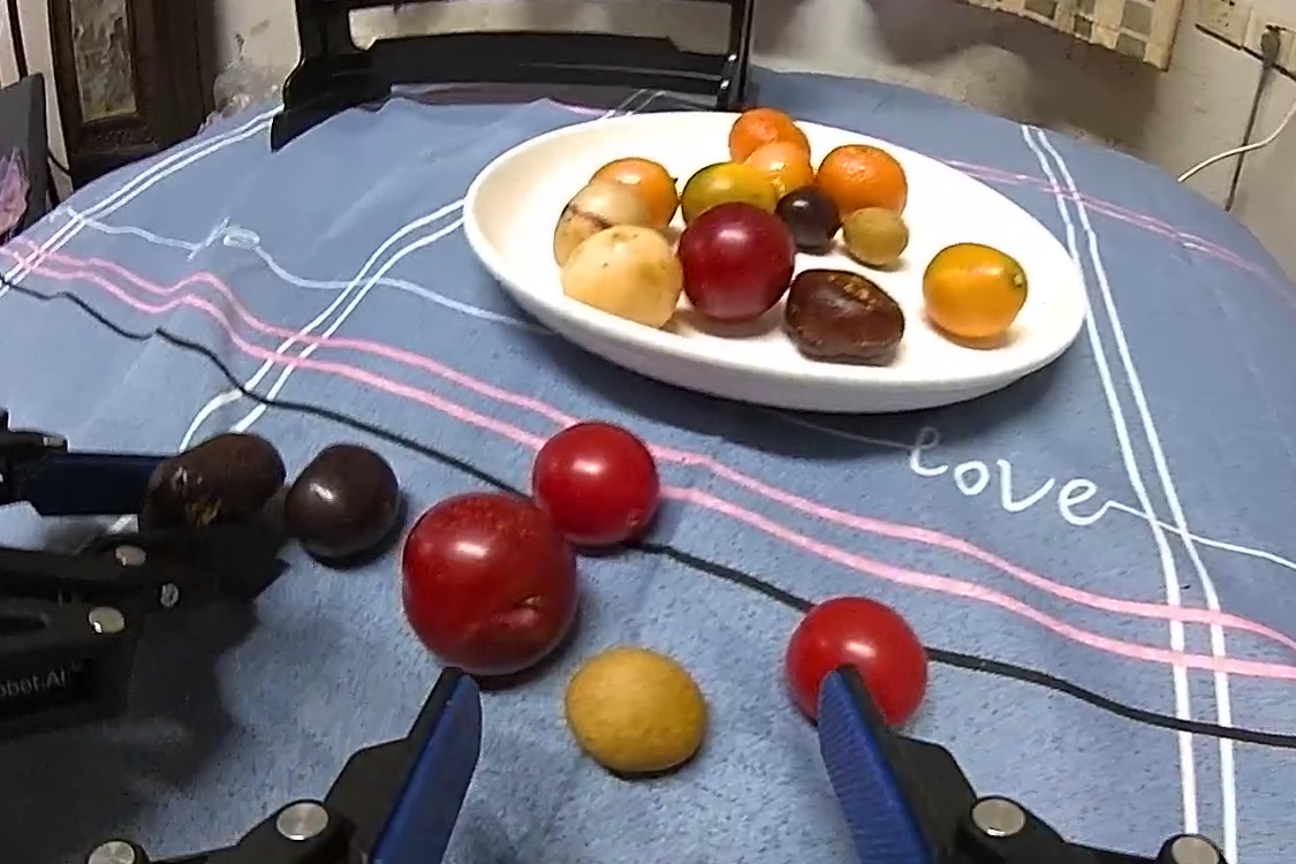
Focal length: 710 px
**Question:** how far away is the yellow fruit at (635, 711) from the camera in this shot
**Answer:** 0.128 metres.

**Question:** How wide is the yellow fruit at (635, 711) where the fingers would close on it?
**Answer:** 0.026 metres.

